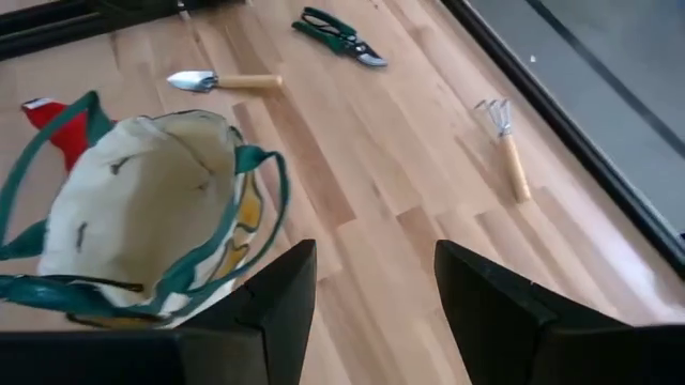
which of point (283, 113) and point (622, 142) does the camera see from farther away
Answer: Point (622, 142)
Point (576, 90) to point (622, 142), how far, in millimeters?
Answer: About 340 millimeters
farther from camera: point (576, 90) than point (470, 311)? (Y/N)
Answer: Y
how much behind point (246, 246) is point (359, 271)
Answer in millimeters.
Answer: About 82 millimeters
What's the range from the camera to point (268, 16), in millimeters?
Answer: About 580 millimeters
If I drew a straight line from point (359, 271) to point (283, 113), how long would it be, in millimeters?
Answer: About 249 millimeters
Point (470, 311) from point (268, 16), distance, in millimeters?
Answer: About 619 millimeters
